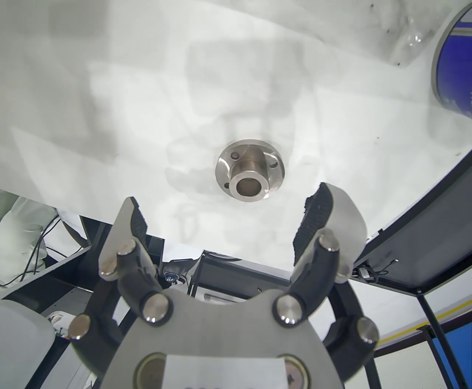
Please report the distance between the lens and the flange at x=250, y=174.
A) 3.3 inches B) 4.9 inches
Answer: B)
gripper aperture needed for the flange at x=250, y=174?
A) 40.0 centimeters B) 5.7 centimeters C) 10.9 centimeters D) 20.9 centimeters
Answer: B)
